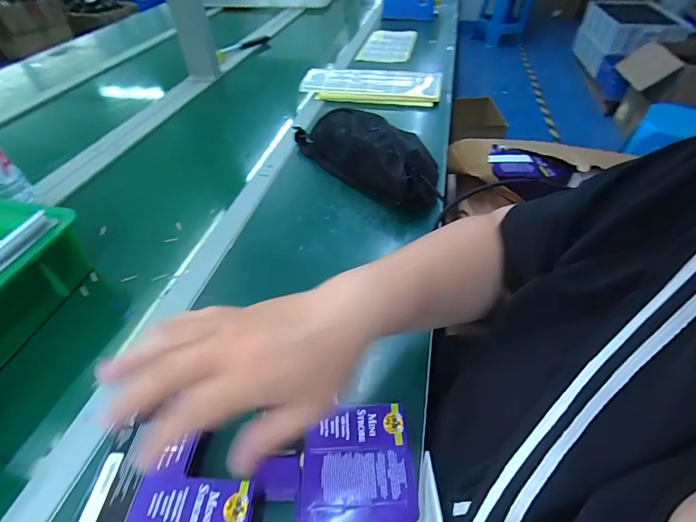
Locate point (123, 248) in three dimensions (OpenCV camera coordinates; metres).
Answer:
(-0.783, -0.045, 1.265)

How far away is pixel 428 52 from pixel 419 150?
0.819 meters

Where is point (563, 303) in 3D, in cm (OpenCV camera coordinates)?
(13.8, 2.7, 23.3)

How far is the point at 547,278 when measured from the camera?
0.247 meters

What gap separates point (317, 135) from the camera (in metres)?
0.683

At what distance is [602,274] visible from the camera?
0.737ft

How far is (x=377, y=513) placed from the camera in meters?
0.294

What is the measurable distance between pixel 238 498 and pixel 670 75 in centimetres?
248.2

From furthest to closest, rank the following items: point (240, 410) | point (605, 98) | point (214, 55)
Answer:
point (605, 98) → point (214, 55) → point (240, 410)

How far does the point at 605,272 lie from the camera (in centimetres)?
22.4

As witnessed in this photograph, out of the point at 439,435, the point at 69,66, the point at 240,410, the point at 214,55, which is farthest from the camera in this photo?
the point at 69,66

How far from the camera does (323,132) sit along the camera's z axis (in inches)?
26.44

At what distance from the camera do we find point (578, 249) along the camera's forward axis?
9.57 inches

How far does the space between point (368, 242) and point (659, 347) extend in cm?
40.8

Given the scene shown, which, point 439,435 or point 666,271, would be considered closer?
point 666,271

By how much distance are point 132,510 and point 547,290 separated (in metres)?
0.348

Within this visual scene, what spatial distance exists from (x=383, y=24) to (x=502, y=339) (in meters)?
1.437

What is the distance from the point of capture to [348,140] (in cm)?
62.6

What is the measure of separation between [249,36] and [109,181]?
1.049 meters

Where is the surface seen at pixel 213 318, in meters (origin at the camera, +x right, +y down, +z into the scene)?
(-0.086, 0.036, 0.231)

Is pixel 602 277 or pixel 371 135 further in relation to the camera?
pixel 371 135

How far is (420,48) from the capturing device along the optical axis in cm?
122.0

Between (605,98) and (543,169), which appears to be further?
(605,98)
